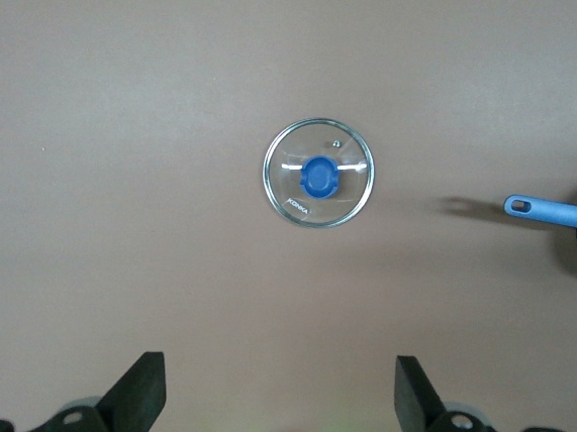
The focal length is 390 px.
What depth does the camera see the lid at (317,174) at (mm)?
564 millimeters
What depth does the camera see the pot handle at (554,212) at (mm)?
522 millimeters
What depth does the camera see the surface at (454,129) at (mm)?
601 millimeters
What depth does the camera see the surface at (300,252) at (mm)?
641 millimeters
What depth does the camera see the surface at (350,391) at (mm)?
683 millimeters
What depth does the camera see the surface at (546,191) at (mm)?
614 millimeters
